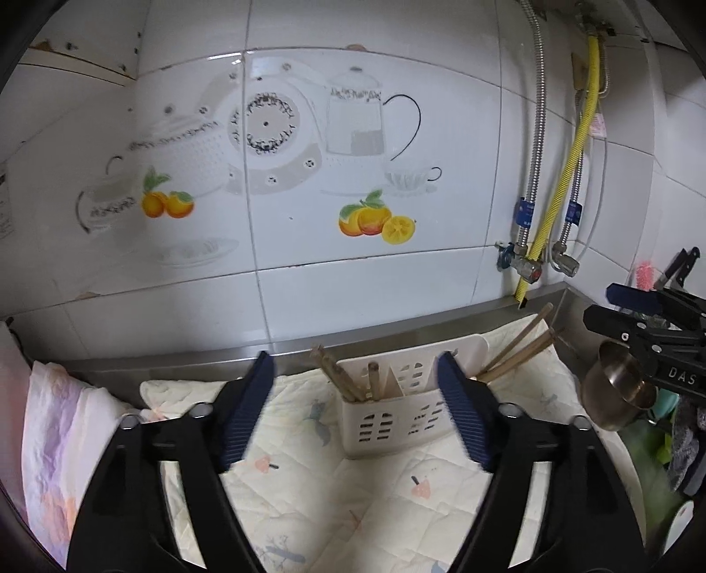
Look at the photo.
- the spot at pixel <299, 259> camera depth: 315 millimetres
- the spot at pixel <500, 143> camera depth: 312 millimetres
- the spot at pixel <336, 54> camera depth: 209 millimetres
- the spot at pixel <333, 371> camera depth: 187 millimetres
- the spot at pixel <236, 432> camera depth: 76 millimetres
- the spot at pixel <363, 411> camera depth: 254 millimetres
